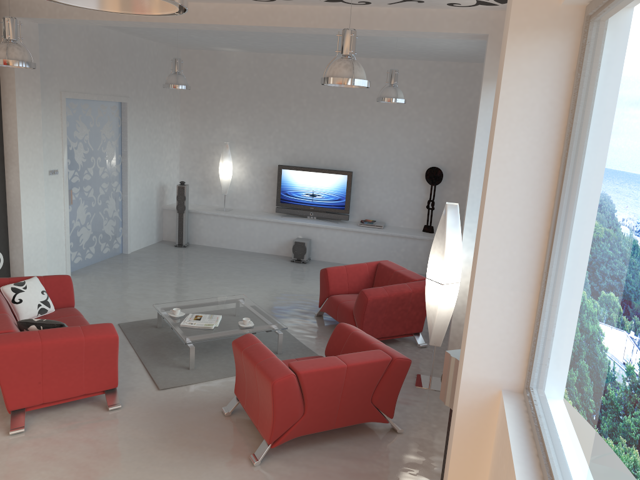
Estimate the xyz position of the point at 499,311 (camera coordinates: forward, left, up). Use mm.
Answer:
(2694, -870, -348)

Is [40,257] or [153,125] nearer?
[40,257]

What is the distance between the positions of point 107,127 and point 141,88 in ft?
3.39

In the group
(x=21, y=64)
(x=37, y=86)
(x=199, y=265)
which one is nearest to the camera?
(x=21, y=64)

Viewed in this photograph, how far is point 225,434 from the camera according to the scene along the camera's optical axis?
4316 mm

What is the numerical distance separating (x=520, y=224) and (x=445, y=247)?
2.42 metres

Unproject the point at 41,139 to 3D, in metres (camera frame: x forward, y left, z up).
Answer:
(6.79, 3.41, 1.24)

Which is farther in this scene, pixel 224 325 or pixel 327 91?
pixel 327 91

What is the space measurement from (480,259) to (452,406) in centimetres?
114

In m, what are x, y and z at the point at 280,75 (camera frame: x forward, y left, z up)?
(9.89, 0.71, 2.93)

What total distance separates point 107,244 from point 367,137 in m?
4.71

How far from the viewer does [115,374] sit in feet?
15.1

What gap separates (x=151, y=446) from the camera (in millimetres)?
4101

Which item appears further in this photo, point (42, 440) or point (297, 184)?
point (297, 184)

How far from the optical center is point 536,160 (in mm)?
2519

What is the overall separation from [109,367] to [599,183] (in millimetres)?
3983

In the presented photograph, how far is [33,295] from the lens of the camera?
5336 mm

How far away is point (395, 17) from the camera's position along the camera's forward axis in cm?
518

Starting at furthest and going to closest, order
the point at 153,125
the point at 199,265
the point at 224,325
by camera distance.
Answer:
1. the point at 153,125
2. the point at 199,265
3. the point at 224,325

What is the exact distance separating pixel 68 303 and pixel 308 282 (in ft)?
11.9

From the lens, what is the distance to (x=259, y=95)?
1005cm

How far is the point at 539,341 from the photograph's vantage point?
8.55 feet

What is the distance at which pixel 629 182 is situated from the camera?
158 centimetres
